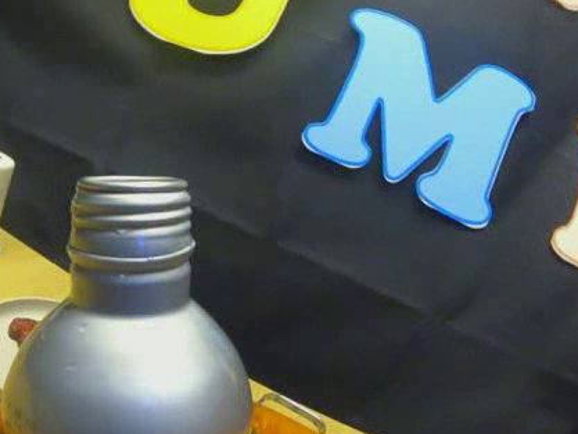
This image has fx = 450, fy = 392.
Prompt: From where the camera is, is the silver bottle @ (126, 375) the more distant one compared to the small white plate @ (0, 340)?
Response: No

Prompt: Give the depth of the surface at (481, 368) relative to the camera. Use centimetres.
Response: 67.0 centimetres, roughly.

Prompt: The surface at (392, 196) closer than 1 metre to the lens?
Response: Yes

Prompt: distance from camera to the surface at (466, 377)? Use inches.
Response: 26.5 inches from the camera.

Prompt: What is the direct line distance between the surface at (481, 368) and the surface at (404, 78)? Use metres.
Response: I get 0.530 metres.

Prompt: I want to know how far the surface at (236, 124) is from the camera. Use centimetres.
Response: Looks like 68.9 centimetres.

